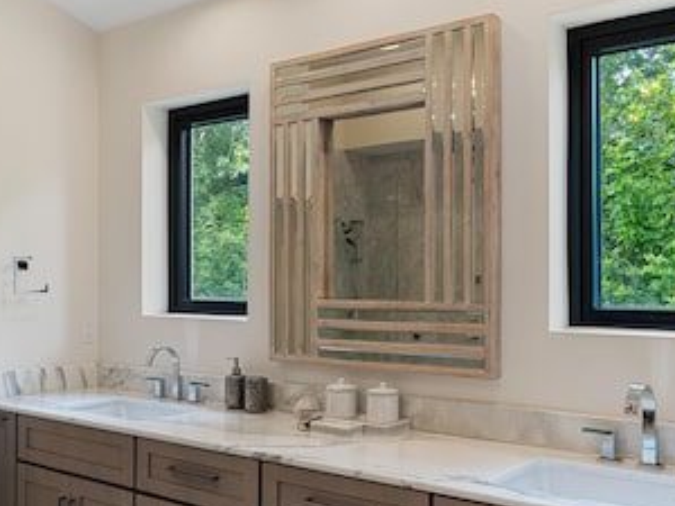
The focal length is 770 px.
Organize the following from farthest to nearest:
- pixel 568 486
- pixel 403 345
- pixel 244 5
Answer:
pixel 244 5 > pixel 403 345 > pixel 568 486

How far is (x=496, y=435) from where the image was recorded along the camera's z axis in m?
2.38

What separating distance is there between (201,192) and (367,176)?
3.38 feet

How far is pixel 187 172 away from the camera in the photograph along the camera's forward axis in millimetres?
3523

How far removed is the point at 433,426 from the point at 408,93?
3.64ft

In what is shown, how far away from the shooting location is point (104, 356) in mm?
3556

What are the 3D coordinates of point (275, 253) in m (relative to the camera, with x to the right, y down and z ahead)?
(-0.24, 0.00, 2.95)

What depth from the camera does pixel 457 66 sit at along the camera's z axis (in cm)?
249

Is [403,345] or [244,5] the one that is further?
[244,5]

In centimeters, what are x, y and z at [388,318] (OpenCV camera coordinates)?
(17, 23, 265)

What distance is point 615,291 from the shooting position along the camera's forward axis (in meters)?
2.37

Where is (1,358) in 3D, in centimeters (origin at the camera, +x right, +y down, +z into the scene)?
(-143, 45, 320)

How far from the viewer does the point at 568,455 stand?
2.21 meters

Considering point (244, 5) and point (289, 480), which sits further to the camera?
point (244, 5)

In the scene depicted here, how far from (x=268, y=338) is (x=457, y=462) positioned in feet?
3.55

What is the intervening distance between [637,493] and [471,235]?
2.90ft

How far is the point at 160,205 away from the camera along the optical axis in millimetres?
3499

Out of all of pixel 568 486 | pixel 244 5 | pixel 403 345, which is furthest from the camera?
pixel 244 5

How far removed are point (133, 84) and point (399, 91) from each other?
144cm

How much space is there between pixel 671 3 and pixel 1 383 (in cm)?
283

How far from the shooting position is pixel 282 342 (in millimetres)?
2900

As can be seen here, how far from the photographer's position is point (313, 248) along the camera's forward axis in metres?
2.83

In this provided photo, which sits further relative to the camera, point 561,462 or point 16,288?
point 16,288
